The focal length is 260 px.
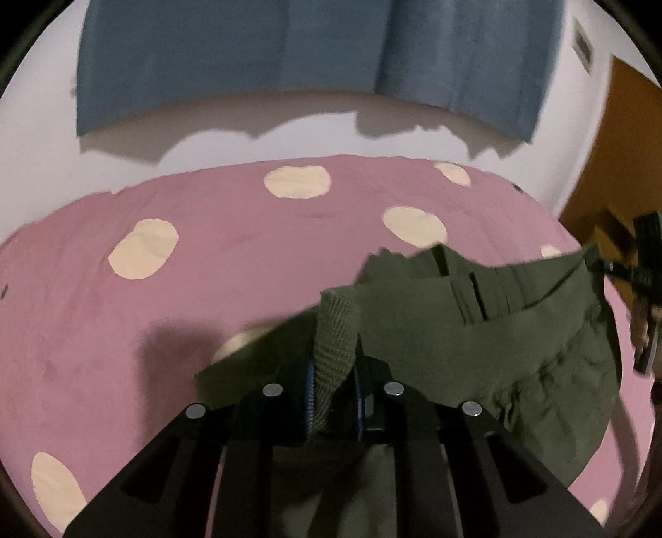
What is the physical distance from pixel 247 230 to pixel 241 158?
14.79 inches

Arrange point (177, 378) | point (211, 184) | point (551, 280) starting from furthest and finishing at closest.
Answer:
point (211, 184)
point (551, 280)
point (177, 378)

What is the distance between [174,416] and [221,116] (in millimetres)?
593

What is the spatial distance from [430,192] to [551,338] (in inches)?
13.50

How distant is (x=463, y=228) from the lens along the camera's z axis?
39.2 centimetres

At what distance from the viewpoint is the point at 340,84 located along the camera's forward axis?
0.448 meters

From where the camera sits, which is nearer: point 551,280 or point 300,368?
point 300,368

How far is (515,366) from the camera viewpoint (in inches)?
6.79

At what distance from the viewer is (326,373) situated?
3.72 inches

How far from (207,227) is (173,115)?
0.389m

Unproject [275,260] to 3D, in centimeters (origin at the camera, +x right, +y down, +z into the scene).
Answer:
(-6.7, -2.0, 28.0)

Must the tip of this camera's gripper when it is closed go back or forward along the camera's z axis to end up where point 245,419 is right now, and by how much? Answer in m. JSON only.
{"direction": "back", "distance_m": 0.070}

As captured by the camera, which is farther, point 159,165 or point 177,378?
point 159,165

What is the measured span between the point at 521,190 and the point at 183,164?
0.985 metres

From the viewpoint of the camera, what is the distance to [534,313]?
0.208 meters

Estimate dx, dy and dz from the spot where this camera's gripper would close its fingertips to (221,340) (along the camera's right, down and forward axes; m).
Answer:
(-0.103, 0.021, 0.080)

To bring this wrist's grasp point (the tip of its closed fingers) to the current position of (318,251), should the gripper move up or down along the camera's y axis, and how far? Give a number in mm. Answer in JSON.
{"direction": "up", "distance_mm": 67}

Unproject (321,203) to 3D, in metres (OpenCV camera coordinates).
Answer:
(-0.021, -0.110, 0.364)

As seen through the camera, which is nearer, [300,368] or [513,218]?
[300,368]

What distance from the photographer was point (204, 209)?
1.028 feet

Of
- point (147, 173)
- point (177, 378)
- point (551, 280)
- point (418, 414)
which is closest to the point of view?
point (418, 414)

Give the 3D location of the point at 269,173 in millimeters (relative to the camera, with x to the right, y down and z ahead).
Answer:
(-111, -177, 393)

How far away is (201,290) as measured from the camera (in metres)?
0.237

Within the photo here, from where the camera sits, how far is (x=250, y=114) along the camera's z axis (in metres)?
0.490

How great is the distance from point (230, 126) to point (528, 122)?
41.58 inches

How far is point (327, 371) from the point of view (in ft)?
0.312

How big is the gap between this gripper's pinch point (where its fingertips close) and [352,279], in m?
0.159
